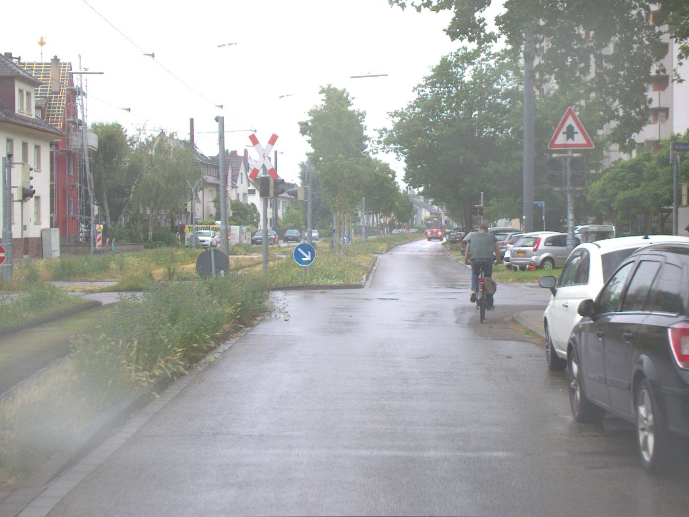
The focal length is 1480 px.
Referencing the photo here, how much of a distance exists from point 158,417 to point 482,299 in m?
14.2

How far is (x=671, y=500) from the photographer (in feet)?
28.2

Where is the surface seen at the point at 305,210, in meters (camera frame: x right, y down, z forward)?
(-1.01, -1.25, 38.66)

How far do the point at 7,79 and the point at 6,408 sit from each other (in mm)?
65509

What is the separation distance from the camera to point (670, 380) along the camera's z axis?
8.96m

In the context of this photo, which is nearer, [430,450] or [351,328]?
[430,450]

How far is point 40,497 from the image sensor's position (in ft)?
27.6

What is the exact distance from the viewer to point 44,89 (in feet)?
257

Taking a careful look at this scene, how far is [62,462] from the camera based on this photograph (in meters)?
9.38

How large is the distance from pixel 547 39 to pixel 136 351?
1628 cm

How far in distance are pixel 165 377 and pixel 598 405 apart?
4.26m

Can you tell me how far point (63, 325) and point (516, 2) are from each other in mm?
12122

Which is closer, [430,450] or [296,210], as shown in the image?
[430,450]

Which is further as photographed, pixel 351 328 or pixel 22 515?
pixel 351 328

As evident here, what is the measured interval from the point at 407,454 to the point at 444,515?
2.03m

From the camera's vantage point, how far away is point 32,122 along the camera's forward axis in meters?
73.2

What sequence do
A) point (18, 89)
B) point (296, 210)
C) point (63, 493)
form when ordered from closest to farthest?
point (63, 493) < point (296, 210) < point (18, 89)

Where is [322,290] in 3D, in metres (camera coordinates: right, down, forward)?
(-0.58, 0.83, 39.16)

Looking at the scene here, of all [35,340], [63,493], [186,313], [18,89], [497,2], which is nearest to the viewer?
[63,493]

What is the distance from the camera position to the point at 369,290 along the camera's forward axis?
39.3 m

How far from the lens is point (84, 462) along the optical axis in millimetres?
9685

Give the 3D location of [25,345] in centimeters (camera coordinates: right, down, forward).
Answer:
(-392, 106, 1816)

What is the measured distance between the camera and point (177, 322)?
14.2 metres
